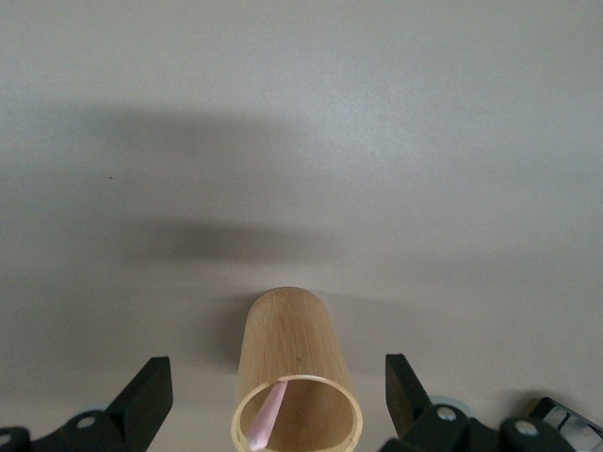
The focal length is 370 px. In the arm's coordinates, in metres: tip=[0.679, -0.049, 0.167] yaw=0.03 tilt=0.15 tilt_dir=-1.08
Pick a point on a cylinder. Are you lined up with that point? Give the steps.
Cylinder: pixel (289, 339)
Going straight down, the gripper lands at: (277, 249)
Error right in the image ≈ 0.007 m
Error up in the image ≈ -0.041 m
Image right, in the arm's axes = (cos(yaw), sin(yaw)) = (cos(0.03), sin(0.03)) = (1.000, 0.030)
Image up, in the arm's axes = (-sin(yaw), cos(yaw)) = (-0.030, 1.000)
Move = error right × image right + error up × image up = 0.007 × (1.000, 0.030) + (-0.041) × (-0.030, 1.000) = (0.008, -0.041) m
Target = tip + move = (0.679, -0.049) + (0.008, -0.041) = (0.687, -0.090) m
Distance to move = √(0.008² + (-0.041)²) = 0.042 m
Lined up (within 0.02 m)? 0.042 ≥ 0.02, so no
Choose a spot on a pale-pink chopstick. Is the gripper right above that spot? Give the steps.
Pale-pink chopstick: pixel (260, 430)
Going straight down, the gripper lands at: (277, 249)
Error right in the image ≈ -0.012 m
Error up in the image ≈ -0.052 m
Image right, in the arm's axes = (cos(yaw), sin(yaw)) = (cos(0.03), sin(0.03)) = (1.000, 0.030)
Image up, in the arm's axes = (-sin(yaw), cos(yaw)) = (-0.030, 1.000)
Move = error right × image right + error up × image up = -0.012 × (1.000, 0.030) + (-0.052) × (-0.030, 1.000) = (-0.010, -0.052) m
Target = tip + move = (0.679, -0.049) + (-0.010, -0.052) = (0.669, -0.101) m
Distance to move = √((-0.010)² + (-0.052)²) = 0.053 m
Lined up (within 0.02 m)? 0.053 ≥ 0.02, so no
